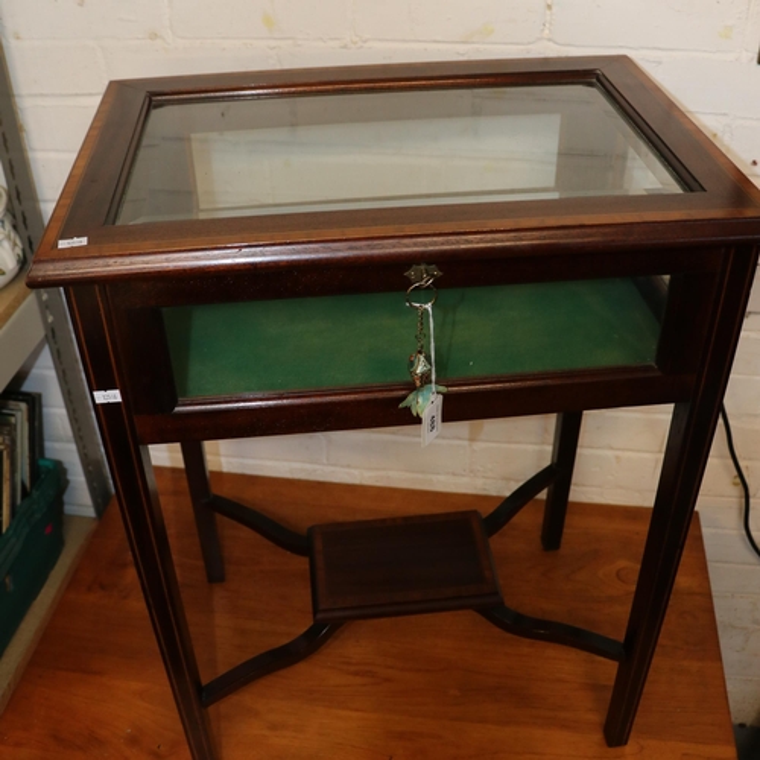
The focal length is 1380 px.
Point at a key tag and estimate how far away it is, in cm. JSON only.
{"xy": [423, 357], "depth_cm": 125.3}
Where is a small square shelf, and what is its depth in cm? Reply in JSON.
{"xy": [402, 567], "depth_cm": 163.8}
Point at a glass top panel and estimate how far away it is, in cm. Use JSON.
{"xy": [385, 154], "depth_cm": 136.1}
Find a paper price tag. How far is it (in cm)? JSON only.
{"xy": [432, 418], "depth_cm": 126.9}
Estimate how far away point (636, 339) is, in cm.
128.9
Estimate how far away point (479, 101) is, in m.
1.436
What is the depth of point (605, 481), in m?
1.952
